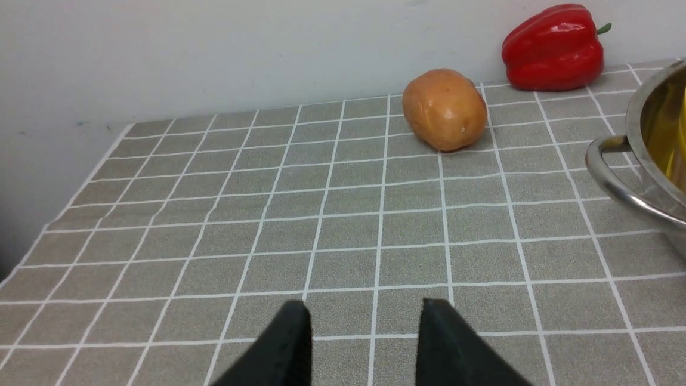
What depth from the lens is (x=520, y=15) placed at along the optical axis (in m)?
0.47

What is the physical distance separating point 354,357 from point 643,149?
18.4 cm

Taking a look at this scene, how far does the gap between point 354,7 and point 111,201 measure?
0.26m

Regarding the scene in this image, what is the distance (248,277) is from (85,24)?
298mm

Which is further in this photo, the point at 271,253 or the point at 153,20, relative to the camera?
the point at 153,20

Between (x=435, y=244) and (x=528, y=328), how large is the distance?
0.268ft

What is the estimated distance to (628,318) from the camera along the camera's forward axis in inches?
10.73

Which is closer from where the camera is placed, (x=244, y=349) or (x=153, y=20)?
(x=244, y=349)

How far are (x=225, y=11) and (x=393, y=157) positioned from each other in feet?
0.65

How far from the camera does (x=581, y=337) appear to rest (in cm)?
26.7

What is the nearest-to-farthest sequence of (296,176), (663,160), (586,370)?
(586,370) → (663,160) → (296,176)

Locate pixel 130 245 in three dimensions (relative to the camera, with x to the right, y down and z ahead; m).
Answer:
(-0.152, 0.038, 0.389)

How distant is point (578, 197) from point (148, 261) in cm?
29.1

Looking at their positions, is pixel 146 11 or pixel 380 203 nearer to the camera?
pixel 380 203

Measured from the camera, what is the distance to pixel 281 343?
93mm

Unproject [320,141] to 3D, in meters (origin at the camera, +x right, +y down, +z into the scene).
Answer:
(-0.019, -0.044, 0.457)

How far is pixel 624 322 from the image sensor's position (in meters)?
0.27

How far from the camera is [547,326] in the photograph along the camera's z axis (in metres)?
0.28

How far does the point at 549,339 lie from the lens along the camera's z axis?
268 millimetres

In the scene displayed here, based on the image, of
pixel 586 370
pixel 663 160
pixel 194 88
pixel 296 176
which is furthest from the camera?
pixel 194 88

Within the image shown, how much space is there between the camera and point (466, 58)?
491mm

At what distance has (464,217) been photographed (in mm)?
353

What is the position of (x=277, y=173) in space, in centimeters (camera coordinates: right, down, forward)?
(-5.2, -1.6, 43.1)
